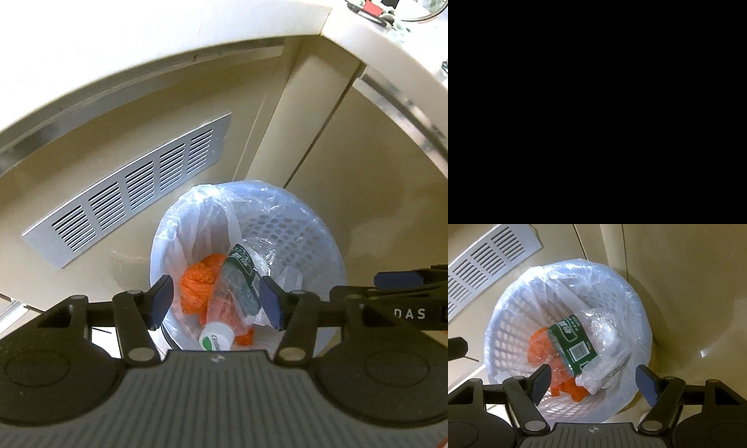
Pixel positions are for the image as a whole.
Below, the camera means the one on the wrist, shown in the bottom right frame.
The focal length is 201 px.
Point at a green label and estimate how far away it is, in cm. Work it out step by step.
Position in the image: (572, 344)
Opposite edges: (559, 321), (584, 365)
Span in the image = √((584 - 559)² + (365 - 321)²) = 51 px
True span ≈ 8.1 cm
Depth = focal length × true span / span in the image = 201 × 8.1 / 51 = 31.9 cm
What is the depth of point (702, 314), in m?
0.189
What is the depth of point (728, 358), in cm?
17.7
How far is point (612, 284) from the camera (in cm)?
28.1
